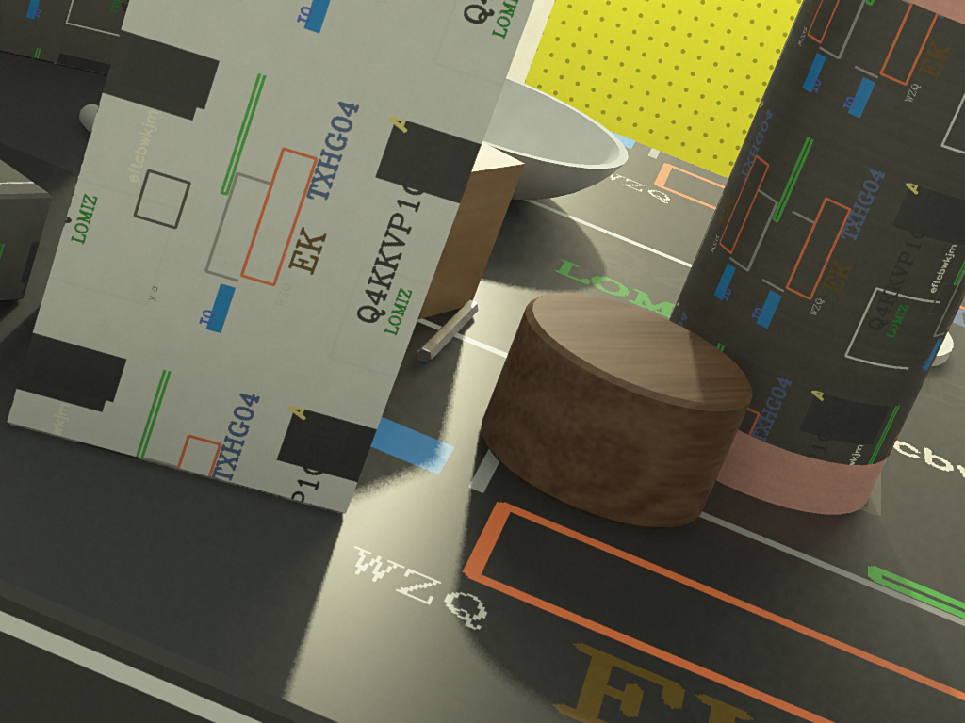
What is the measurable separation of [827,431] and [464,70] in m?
0.17

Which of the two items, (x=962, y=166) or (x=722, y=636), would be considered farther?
(x=962, y=166)

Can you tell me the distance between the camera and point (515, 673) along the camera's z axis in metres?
0.37

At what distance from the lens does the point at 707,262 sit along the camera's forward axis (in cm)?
50.3

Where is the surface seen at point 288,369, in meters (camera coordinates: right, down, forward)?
(-0.039, 0.002, 0.394)

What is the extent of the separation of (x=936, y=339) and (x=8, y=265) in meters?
0.23

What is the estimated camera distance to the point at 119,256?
0.38 metres

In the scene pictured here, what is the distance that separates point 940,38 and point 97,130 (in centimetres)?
20.1

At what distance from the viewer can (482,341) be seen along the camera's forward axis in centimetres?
53.3

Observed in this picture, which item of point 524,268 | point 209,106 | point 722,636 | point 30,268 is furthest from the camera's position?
point 524,268

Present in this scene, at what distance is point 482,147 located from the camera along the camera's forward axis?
54.1 centimetres

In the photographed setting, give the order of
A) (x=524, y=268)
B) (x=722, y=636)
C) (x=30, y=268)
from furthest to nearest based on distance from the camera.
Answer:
(x=524, y=268)
(x=30, y=268)
(x=722, y=636)

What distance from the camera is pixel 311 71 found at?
0.37m

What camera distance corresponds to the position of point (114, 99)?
14.52 inches

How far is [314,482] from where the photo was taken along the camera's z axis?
0.41 meters

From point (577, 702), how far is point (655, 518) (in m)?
0.09

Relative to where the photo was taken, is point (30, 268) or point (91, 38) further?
point (91, 38)

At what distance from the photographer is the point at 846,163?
470 mm

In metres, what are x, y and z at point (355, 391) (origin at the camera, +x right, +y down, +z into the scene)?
(-0.026, 0.006, 0.397)

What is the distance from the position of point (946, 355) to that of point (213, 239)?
358mm

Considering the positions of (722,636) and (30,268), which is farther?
(30,268)

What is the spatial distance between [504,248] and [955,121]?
0.19m

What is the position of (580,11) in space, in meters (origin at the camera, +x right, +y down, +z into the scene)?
(0.134, -0.483, 2.685)
